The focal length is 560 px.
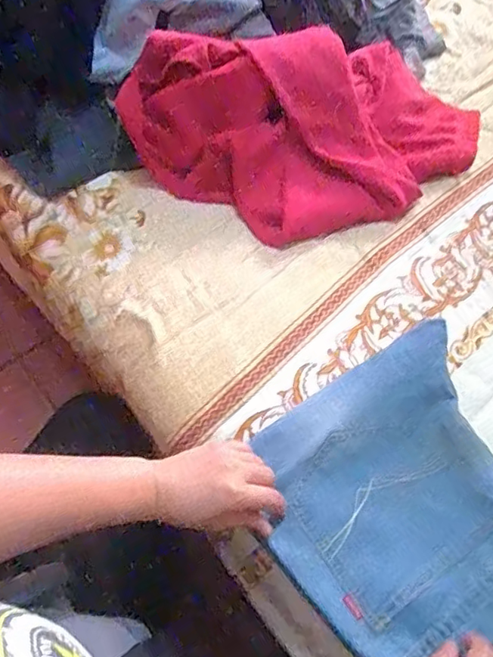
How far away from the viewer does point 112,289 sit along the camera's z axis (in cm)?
64.0

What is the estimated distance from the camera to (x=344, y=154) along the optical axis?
2.225 ft

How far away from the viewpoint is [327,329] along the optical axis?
614 millimetres

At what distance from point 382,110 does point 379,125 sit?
2.5 cm

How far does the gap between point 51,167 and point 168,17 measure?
0.227 m

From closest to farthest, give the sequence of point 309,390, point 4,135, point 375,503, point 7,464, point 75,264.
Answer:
point 7,464
point 375,503
point 309,390
point 75,264
point 4,135

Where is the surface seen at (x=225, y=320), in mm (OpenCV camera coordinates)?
(-23, -8, 626)

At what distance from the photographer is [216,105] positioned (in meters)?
0.661

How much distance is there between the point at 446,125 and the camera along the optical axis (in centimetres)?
74.3

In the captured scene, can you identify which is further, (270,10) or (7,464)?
(270,10)

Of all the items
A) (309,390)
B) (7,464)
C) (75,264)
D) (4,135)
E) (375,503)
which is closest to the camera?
(7,464)

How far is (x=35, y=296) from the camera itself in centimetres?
68.0

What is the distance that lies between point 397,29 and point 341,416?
599 millimetres

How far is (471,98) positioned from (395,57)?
138mm

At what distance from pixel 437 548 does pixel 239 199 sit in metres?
0.442

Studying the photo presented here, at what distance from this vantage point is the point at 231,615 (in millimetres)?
536

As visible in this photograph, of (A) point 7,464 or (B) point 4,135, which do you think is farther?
(B) point 4,135

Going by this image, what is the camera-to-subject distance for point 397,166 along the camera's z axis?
0.701m

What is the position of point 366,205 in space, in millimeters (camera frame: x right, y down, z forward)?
(147, -151, 684)

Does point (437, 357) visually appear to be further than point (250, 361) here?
No

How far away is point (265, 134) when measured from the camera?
66.3 cm

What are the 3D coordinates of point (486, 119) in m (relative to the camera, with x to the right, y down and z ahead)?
(0.328, -0.285, 0.762)

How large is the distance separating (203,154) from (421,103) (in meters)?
0.305
